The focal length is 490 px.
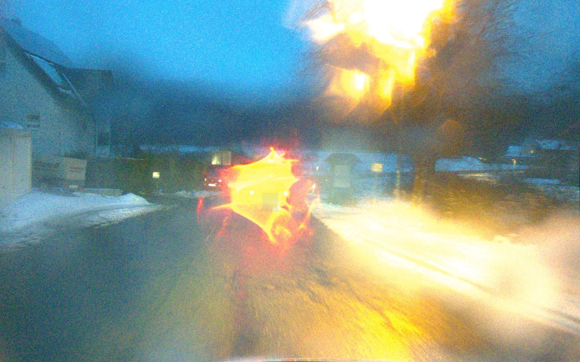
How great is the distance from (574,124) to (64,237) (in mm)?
15879

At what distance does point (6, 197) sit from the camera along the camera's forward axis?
15.3 metres

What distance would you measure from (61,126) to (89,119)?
11.1 ft

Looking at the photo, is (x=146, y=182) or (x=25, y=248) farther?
(x=146, y=182)

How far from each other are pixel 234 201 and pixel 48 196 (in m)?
7.71

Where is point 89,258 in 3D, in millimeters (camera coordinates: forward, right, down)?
(9033, -3795, 1429)

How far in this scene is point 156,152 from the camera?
28.7 meters

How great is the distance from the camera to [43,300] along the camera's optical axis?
6.22 m

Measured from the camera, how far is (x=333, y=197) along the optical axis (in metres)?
27.9

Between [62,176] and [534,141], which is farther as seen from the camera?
[62,176]

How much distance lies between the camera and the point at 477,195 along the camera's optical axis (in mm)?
14368

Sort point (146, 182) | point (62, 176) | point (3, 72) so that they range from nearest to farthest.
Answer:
point (62, 176) < point (146, 182) < point (3, 72)

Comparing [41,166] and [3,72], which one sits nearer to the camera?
[41,166]

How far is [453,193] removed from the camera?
14.0 meters

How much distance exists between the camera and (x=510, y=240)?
33.7 feet

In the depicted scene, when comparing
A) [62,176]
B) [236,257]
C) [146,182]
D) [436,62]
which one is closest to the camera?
[236,257]

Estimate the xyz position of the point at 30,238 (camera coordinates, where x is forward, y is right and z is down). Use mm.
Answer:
(11308, -6139, 1336)

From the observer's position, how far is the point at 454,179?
14514 mm

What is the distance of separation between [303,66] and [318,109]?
1692 mm

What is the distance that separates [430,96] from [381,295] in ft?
39.3

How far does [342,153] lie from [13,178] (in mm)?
16966

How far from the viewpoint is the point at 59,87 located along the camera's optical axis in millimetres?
31187

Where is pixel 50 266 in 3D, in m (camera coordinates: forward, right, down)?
(8.39, -4.21, 1.45)
